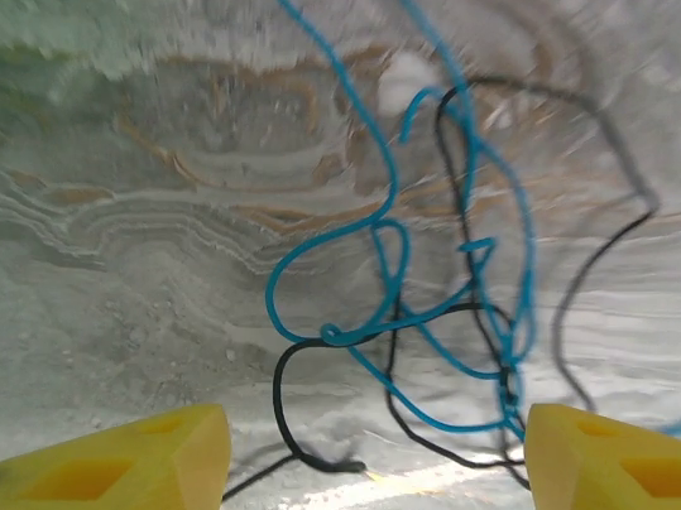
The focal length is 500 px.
Depth to the spot at (x=435, y=340), please. No need to be exact. Write numbers in words.
Fourteen centimetres
Give me the range from the camera to the spot at (x=97, y=274). No need to be exact. Write numbers in words.
Thirteen centimetres
Depth estimate for the spot at (x=488, y=250), please. No need to be exact. Write numbers in words.
Fourteen centimetres
